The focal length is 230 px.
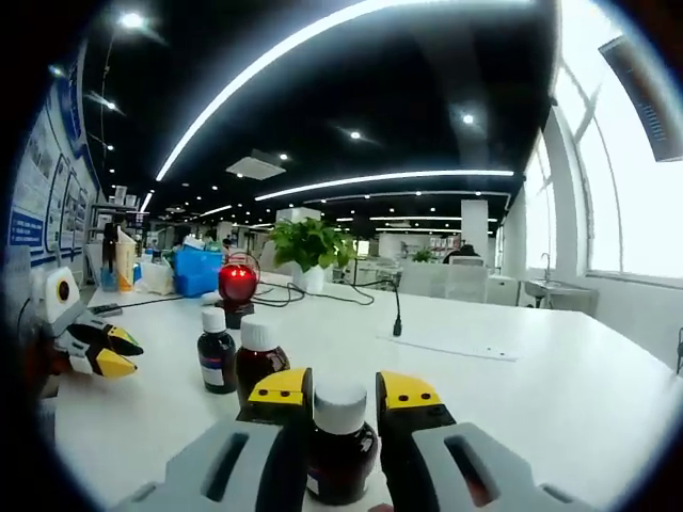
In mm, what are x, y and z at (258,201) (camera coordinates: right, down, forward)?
(-2356, -1581, 5212)

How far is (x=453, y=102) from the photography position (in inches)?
80.70

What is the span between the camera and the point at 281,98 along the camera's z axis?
2.211 meters

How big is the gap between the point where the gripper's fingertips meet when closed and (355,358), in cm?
24.6

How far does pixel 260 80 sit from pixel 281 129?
1.065 meters

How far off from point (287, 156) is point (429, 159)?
2.534m

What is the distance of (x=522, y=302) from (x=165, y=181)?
24.105 feet

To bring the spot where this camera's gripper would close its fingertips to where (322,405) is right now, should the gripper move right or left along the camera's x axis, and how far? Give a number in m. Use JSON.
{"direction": "left", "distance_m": 0.026}

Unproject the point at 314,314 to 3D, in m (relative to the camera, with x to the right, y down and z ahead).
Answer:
(-0.105, 0.142, 0.613)

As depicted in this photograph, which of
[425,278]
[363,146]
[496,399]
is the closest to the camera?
[496,399]

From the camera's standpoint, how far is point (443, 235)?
4.846 meters

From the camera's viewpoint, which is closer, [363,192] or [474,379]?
[474,379]

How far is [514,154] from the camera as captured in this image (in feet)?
8.715

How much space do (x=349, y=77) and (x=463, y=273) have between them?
237.5 cm

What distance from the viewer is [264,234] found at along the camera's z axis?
203.97 inches

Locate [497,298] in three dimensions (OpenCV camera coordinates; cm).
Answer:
(168.5, 40.2, 219.1)

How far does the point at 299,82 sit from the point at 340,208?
3621 mm

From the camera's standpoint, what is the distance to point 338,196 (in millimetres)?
5205

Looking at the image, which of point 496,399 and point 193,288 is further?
point 193,288

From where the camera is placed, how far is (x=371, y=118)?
8.613 feet

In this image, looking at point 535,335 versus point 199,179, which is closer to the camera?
point 535,335

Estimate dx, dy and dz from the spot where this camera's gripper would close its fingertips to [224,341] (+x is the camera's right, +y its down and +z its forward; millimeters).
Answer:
(-151, 31, 81)

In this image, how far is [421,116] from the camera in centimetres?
244.1

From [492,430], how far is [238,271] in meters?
0.494

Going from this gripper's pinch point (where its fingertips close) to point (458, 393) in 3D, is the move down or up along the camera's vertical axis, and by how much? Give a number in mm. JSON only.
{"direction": "down", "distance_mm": 116}

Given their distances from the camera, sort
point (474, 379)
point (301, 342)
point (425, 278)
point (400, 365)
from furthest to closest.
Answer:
point (425, 278), point (301, 342), point (400, 365), point (474, 379)

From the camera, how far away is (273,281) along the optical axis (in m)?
1.169
